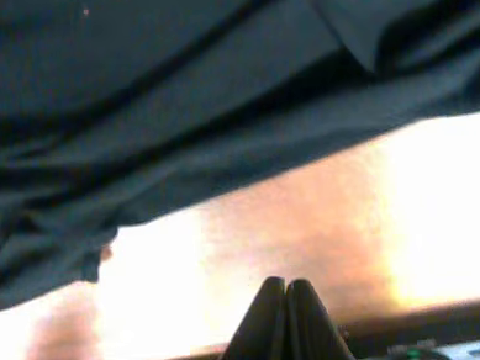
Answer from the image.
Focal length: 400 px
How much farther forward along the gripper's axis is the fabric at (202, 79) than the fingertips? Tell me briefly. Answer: It's 18.4 cm.
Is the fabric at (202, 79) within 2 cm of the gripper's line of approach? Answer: No
